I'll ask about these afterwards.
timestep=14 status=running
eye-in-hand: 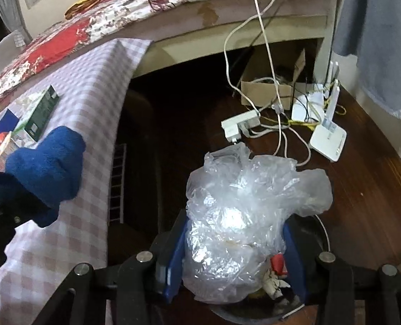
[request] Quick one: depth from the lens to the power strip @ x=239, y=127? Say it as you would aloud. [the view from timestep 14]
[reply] Seventy-three centimetres
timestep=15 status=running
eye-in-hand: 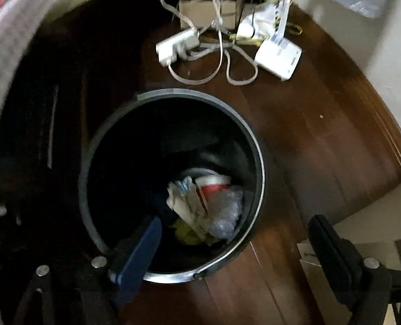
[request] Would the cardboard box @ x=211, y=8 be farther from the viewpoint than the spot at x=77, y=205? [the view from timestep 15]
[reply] Yes
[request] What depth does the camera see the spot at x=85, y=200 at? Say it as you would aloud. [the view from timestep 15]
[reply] Twenty-five centimetres
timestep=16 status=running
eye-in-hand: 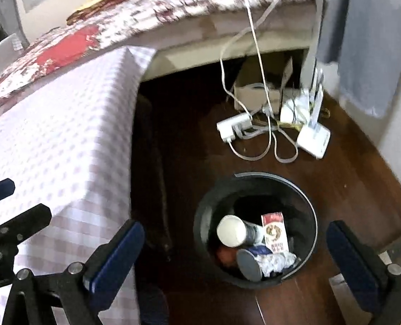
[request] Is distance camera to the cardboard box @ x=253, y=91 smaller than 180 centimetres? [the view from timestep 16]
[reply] Yes
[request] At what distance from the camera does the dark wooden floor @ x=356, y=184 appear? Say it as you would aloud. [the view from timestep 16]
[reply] Sixty-one centimetres
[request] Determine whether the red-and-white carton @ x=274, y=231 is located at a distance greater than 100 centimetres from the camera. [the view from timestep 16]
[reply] No
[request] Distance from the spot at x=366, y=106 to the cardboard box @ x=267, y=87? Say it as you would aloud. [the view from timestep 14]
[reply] Thirty-seven centimetres
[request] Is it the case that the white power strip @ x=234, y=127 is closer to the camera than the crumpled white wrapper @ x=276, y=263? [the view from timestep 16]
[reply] No
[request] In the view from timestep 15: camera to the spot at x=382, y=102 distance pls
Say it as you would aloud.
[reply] Forty-one centimetres
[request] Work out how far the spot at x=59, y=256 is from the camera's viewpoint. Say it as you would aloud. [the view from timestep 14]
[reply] Nineteen centimetres
